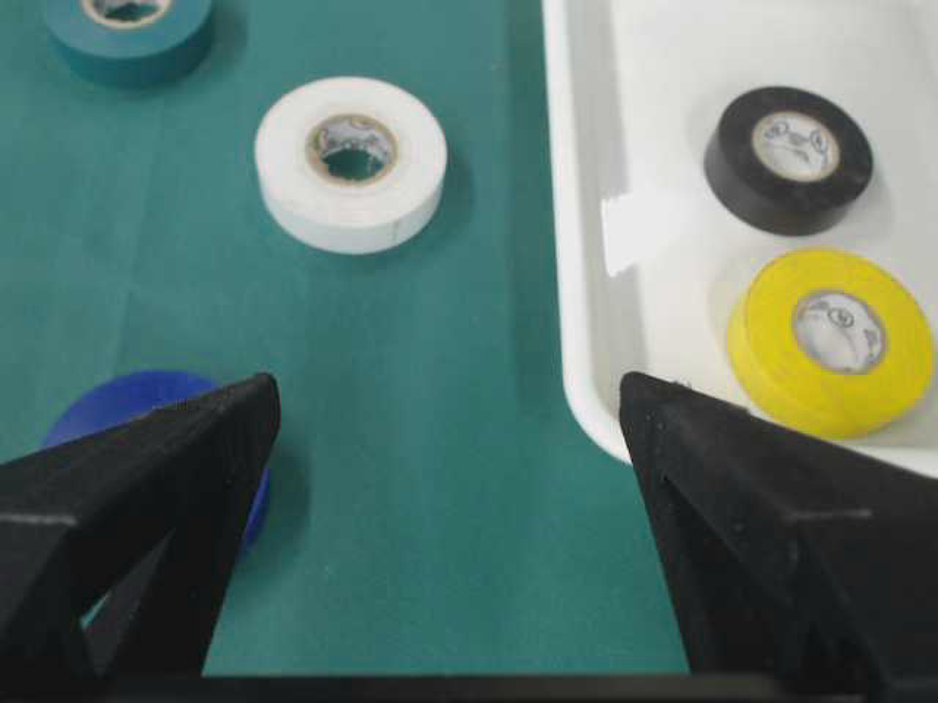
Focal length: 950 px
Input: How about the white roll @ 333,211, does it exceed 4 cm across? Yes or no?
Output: Yes.
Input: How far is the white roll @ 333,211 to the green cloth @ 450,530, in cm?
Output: 13.0 cm.
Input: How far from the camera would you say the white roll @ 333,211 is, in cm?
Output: 36.4 cm.
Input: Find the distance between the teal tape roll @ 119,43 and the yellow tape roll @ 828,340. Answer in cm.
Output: 30.9 cm.
